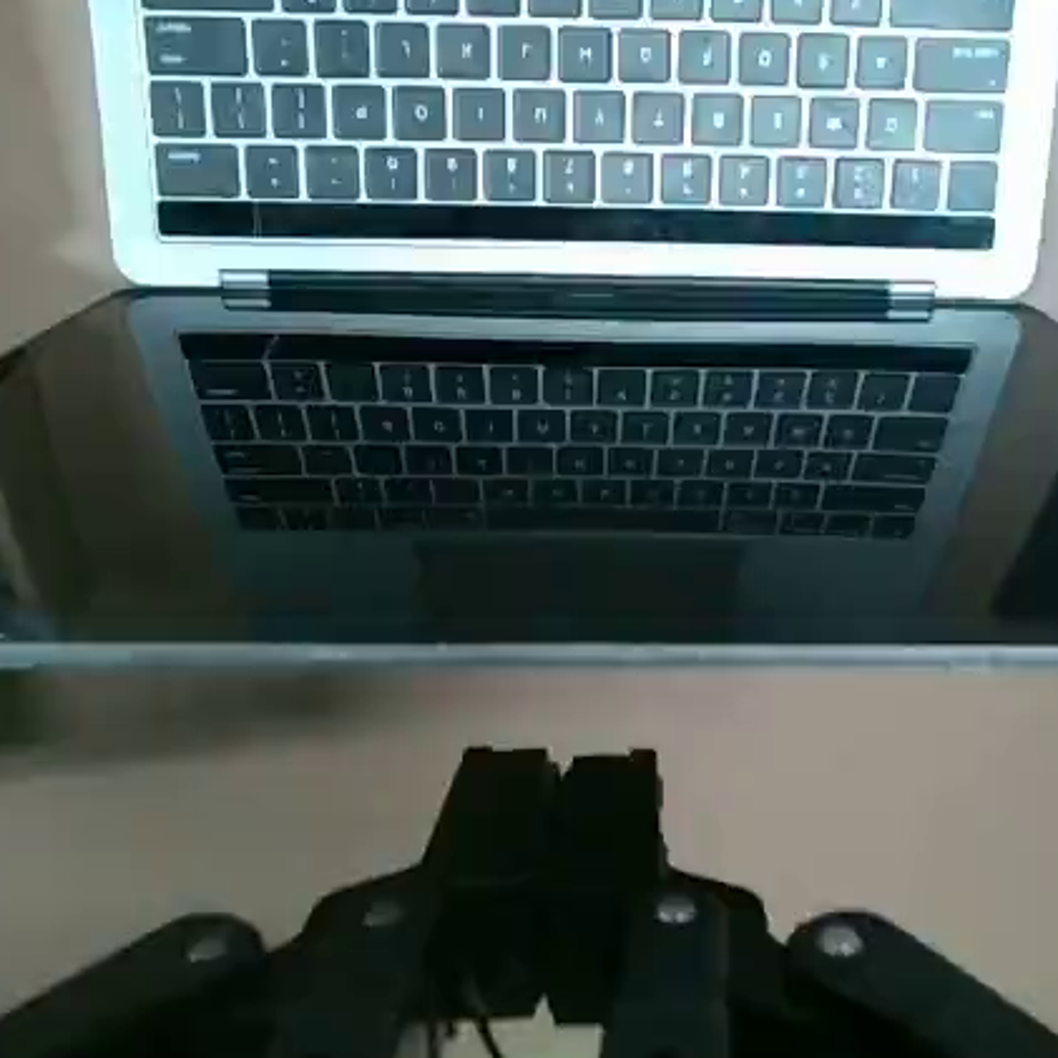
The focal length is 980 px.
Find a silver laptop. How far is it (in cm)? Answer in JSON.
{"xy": [594, 212], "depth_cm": 31.8}
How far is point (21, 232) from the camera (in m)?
0.32
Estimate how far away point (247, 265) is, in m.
0.32
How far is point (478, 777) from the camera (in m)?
0.13
